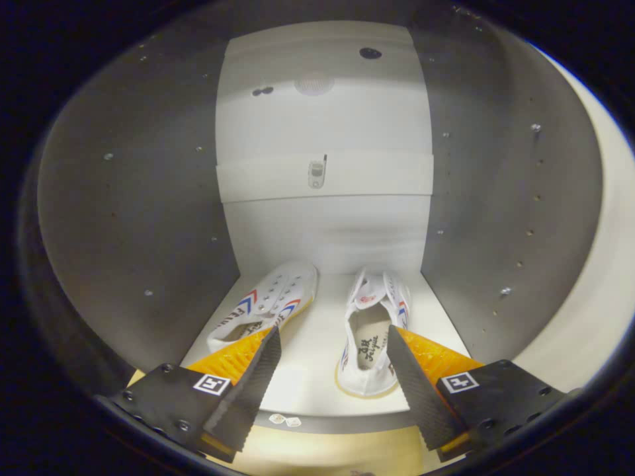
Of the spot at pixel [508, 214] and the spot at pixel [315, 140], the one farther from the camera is the spot at pixel [315, 140].
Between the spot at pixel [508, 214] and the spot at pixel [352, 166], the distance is 0.222 m.
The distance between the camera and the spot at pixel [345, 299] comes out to 0.316 m.
